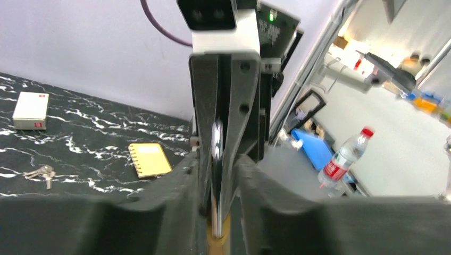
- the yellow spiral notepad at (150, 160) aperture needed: 8 cm
